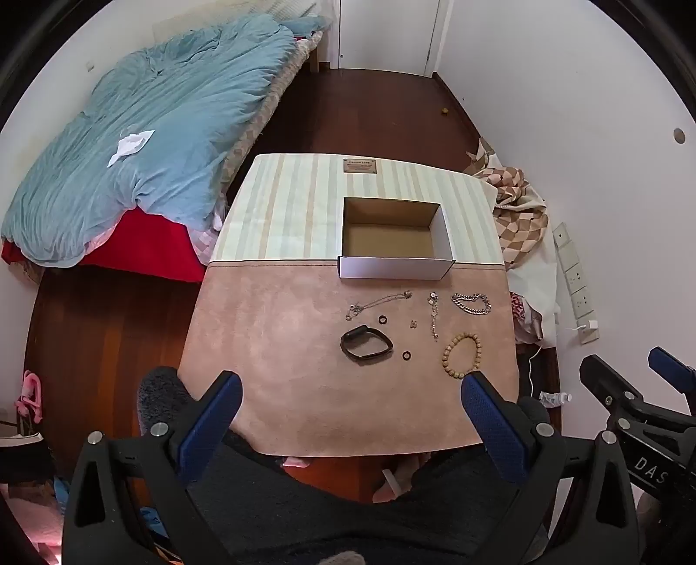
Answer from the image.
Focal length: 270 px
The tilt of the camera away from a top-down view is 26°.
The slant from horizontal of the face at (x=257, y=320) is 0°.
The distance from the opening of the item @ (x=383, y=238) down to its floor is 0.067 metres.
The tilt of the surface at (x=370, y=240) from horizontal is 2°.
